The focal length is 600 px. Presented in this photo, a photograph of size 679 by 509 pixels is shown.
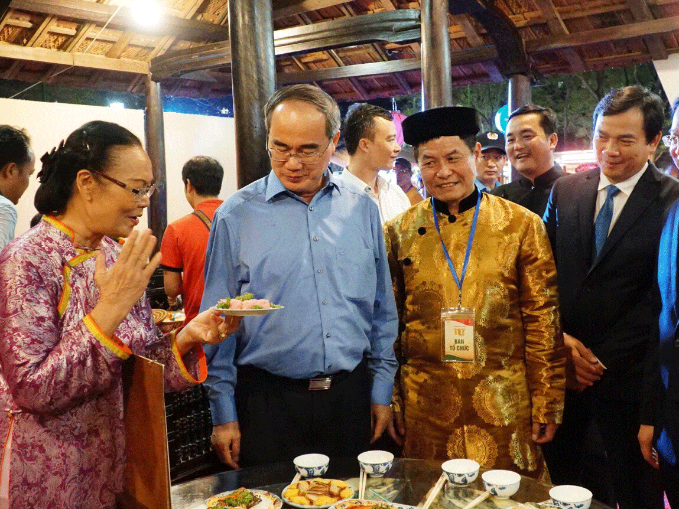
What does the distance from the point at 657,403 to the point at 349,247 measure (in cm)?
130

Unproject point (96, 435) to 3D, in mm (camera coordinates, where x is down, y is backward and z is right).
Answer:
(493, -1689, -658)

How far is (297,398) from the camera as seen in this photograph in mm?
2243

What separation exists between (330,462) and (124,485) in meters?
0.64

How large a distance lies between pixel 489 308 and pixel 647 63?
898 cm

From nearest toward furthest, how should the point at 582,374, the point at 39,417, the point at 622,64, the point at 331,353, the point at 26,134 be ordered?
the point at 39,417, the point at 331,353, the point at 582,374, the point at 26,134, the point at 622,64

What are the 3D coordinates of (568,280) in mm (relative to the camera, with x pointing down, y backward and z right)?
(127, -2846, 1102)

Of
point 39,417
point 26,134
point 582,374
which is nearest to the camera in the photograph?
point 39,417

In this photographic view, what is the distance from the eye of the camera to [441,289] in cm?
250

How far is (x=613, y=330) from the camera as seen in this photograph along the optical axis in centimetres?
264

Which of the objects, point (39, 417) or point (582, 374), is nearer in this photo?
point (39, 417)

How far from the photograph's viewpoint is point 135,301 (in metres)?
1.57

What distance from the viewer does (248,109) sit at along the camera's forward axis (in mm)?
3587

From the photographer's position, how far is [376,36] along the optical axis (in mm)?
6199

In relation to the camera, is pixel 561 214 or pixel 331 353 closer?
pixel 331 353

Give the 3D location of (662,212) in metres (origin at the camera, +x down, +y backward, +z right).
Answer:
(-0.19, -2.64, 1.46)

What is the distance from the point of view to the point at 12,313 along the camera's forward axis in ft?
5.03

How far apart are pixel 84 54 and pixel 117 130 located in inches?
316

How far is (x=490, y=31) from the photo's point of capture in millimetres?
7120

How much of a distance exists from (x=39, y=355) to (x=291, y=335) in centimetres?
91

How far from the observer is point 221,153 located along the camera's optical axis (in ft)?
34.2

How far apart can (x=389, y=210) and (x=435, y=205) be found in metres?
1.84

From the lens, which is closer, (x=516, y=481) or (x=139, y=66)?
(x=516, y=481)
